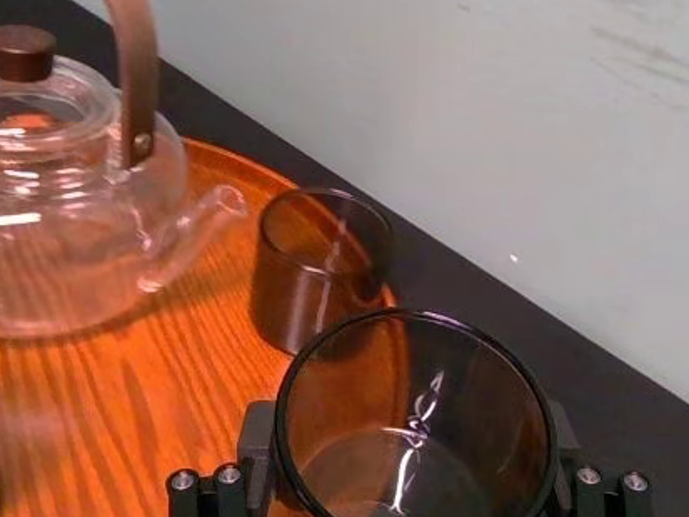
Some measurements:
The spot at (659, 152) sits 13 in from the camera.
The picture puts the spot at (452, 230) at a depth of 17 in.
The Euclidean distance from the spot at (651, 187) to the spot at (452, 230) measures 5 in.
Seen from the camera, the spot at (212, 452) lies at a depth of 11 in.
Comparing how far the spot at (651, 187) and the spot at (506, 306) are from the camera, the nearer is the spot at (651, 187).
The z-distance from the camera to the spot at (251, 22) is 20 in.
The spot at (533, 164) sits 15 in from the camera.
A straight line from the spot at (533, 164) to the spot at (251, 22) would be 10 in long.
